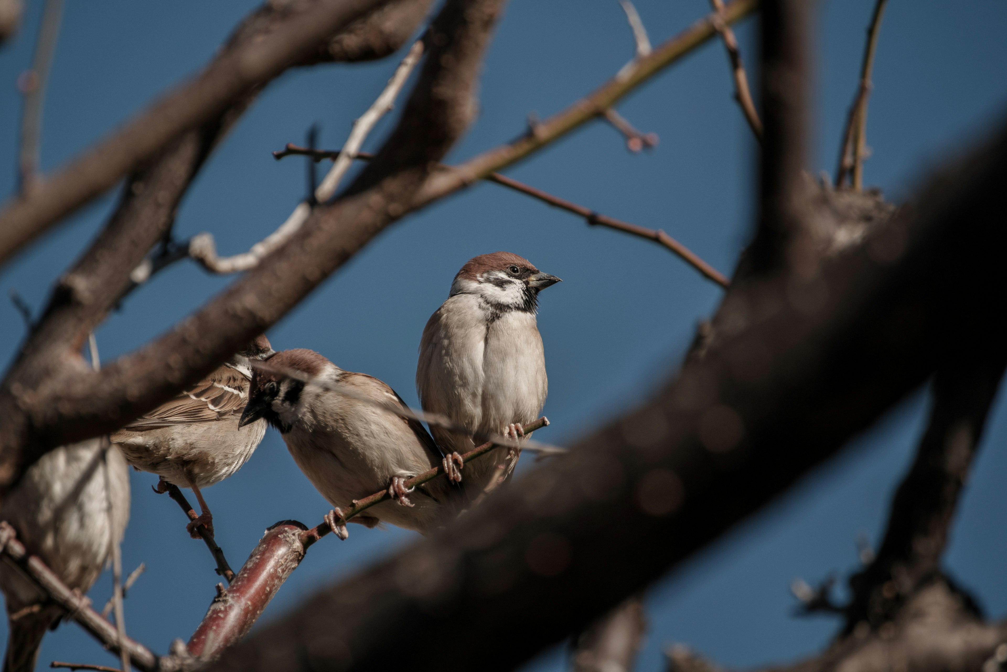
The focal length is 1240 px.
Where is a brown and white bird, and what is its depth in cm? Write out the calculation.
Pixel: (484, 361)
Edge pixels: (470, 498), (498, 252)
Size in pixels = √((498 - 470)² + (498 - 252)²) = 248 px
Real size ≈ 11.2 cm
Distance from the camera = focal length × real size / size in pixels = 1240 × 11.2 / 248 = 56.0 cm
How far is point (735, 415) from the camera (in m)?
0.273
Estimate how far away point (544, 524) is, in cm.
27.9
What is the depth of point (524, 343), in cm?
57.1
